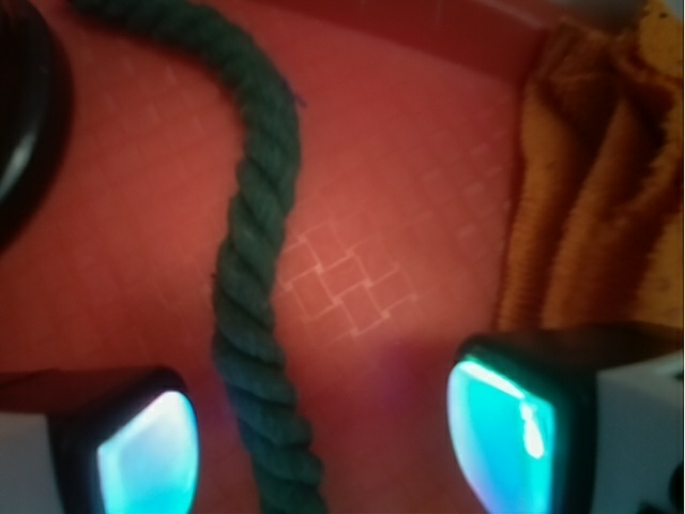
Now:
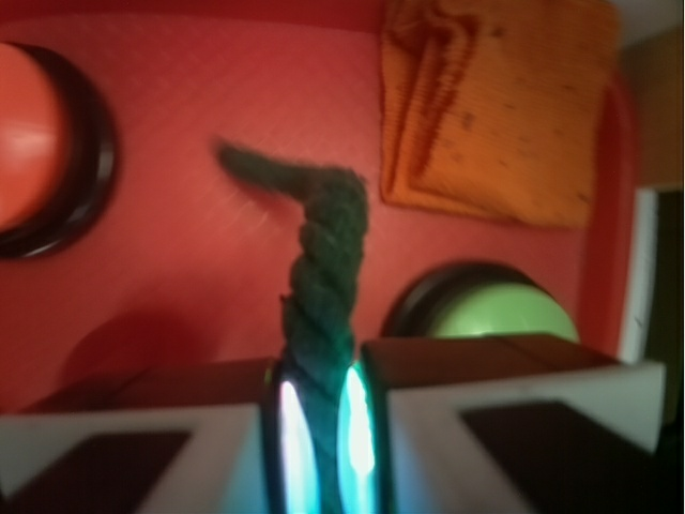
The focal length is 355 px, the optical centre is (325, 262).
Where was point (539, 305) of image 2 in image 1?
out of view
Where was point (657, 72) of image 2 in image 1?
out of view
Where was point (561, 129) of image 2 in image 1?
out of view
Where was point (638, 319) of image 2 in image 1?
out of view
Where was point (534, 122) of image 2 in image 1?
out of view
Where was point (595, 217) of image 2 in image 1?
out of view
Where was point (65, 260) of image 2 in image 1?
out of view
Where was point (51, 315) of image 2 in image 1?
out of view
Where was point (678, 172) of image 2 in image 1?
out of view
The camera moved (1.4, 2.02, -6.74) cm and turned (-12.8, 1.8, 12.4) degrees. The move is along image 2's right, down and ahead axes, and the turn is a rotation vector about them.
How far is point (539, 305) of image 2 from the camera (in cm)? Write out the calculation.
Same point in image 1: out of view, so can't triangulate
Depth by eye ≈ 13.4 cm
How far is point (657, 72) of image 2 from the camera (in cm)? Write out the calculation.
Same point in image 1: out of view, so can't triangulate
Depth by eye ≈ 14.3 cm
